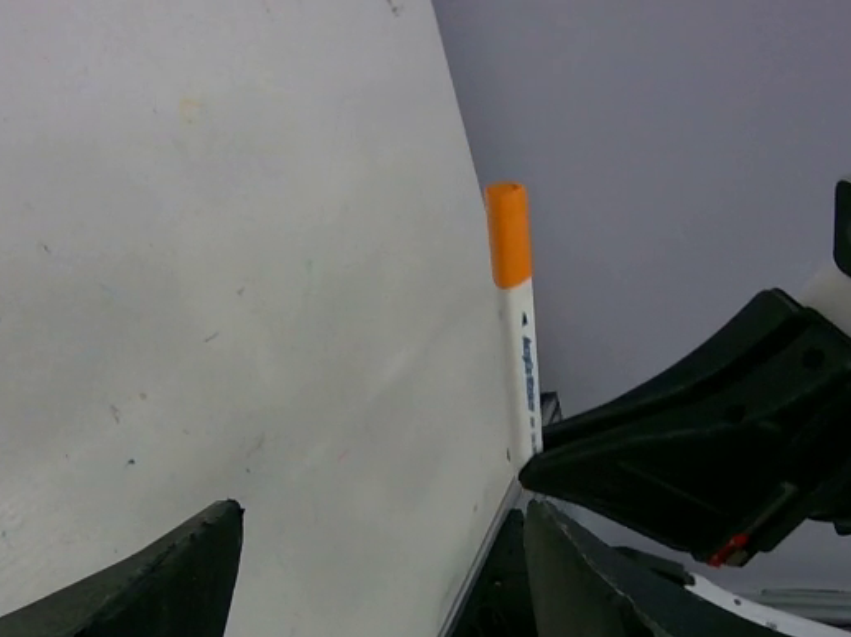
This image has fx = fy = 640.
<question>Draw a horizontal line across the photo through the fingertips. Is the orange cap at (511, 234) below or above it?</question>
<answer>The orange cap at (511, 234) appears above the fingertips in the photo.</answer>
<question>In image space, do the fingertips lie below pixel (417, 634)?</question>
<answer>No.</answer>
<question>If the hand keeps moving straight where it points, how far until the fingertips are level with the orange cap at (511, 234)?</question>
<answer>I'd say 83 mm.</answer>
